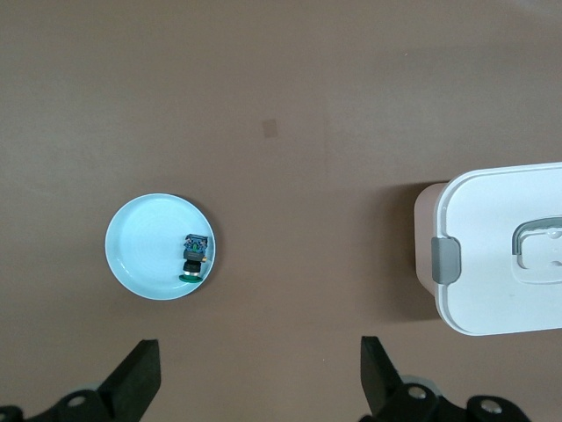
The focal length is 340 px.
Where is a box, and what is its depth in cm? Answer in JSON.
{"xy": [500, 255], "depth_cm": 46.6}
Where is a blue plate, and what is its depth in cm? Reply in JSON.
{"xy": [145, 246], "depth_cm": 59.0}
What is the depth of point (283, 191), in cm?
59.5
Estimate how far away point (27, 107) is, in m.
0.558
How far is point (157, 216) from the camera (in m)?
0.586
